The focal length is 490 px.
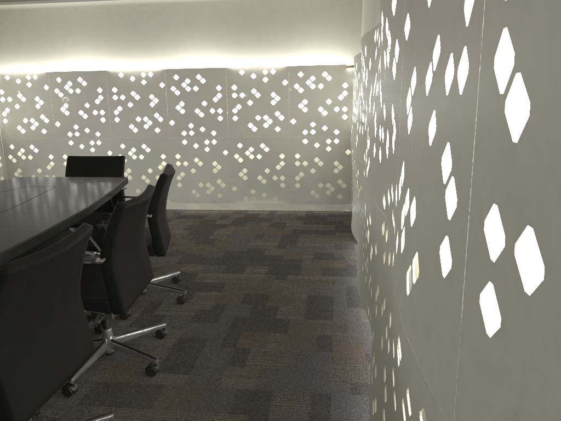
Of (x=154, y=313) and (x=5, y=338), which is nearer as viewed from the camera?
(x=5, y=338)

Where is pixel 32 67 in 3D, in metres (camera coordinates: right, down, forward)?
(-2.52, -1.45, 4.93)

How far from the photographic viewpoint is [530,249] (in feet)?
1.69

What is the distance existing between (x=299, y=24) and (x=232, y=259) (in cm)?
240

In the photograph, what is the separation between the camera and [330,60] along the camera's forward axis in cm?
458

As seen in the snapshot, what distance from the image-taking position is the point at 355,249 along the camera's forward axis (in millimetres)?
3677

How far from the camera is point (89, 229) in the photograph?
1.50 m

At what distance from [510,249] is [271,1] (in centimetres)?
460

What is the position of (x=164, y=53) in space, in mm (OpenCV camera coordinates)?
(-1138, -1535, 4751)

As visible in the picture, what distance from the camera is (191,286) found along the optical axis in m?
3.00

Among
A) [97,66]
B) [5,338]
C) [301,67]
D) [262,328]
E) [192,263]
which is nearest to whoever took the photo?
[5,338]

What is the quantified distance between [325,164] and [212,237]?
1.34 meters

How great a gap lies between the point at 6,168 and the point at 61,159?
63 centimetres

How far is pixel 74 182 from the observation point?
2.88 metres

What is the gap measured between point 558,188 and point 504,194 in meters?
0.10

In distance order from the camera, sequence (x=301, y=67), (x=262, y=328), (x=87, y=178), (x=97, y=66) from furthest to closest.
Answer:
1. (x=97, y=66)
2. (x=301, y=67)
3. (x=87, y=178)
4. (x=262, y=328)

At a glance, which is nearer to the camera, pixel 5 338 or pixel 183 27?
pixel 5 338

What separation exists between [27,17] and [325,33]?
9.69 ft

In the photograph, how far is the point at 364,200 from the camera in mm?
2641

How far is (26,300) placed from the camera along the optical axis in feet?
4.09

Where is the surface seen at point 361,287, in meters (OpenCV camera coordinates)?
(0.41, 0.39, 2.47)

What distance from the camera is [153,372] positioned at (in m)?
2.03

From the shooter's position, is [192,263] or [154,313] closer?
[154,313]
